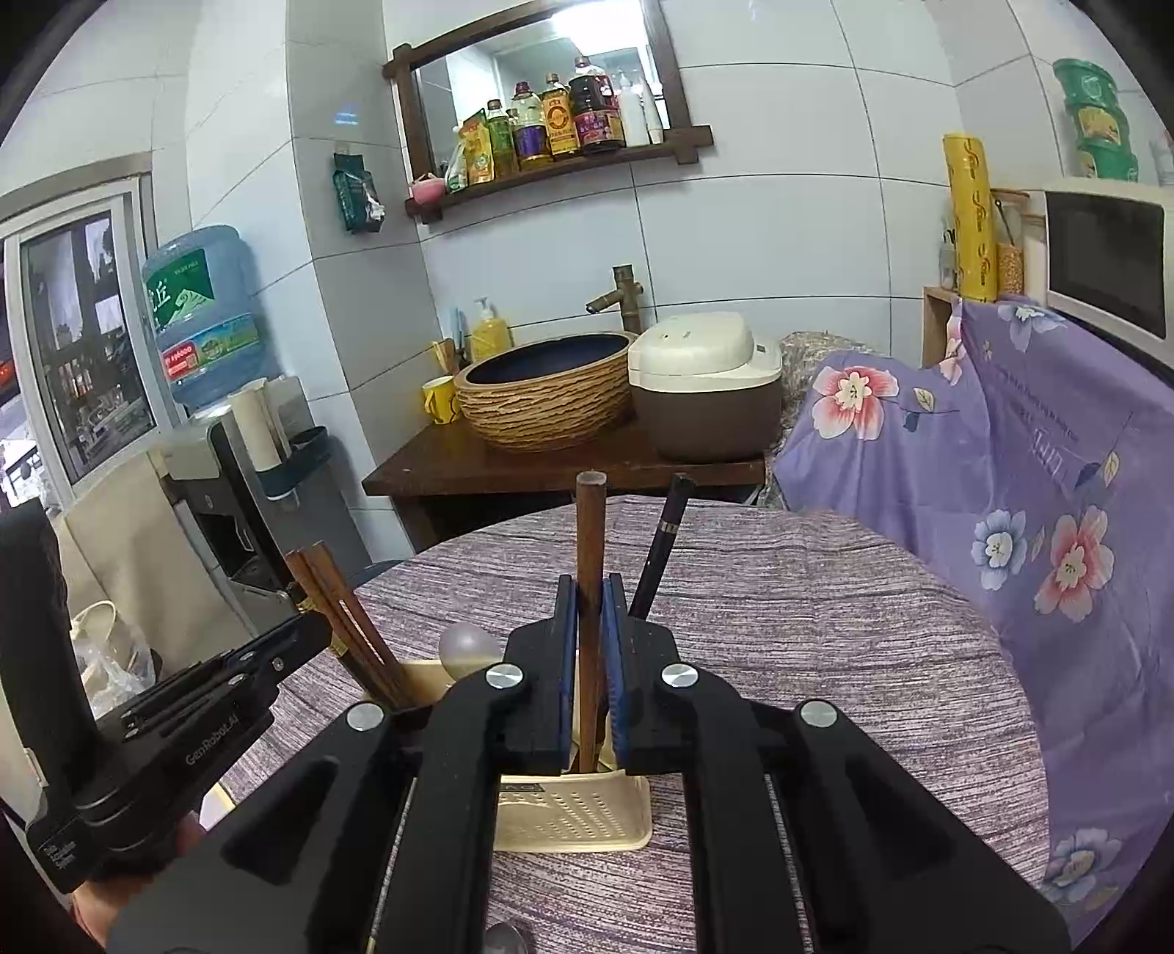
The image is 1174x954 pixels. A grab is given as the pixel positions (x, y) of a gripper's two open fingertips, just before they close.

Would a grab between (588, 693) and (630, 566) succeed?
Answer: No

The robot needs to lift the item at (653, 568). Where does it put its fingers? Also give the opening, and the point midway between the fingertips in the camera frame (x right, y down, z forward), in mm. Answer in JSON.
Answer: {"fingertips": [[641, 542], [693, 567]], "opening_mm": 29, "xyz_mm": [32, 34, 185]}

